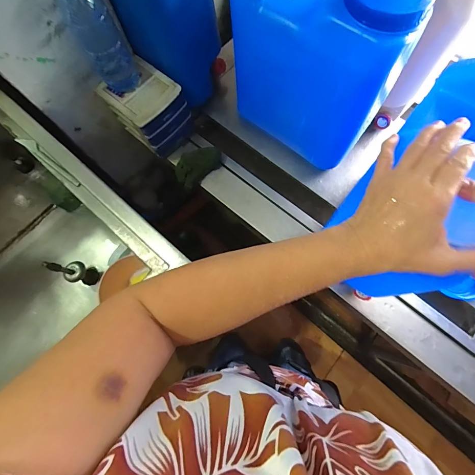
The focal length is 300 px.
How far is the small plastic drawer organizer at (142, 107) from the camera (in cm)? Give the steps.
Opposite edges: (102, 82), (163, 157)
Physical size: about 24.9 cm
Size in the image = sqrt((163 - 102)^2 + (157 - 82)^2) = 97 px
Depth = focal length * physical size / size in the image = 300 * 24.9 / 97 = 77.0 cm
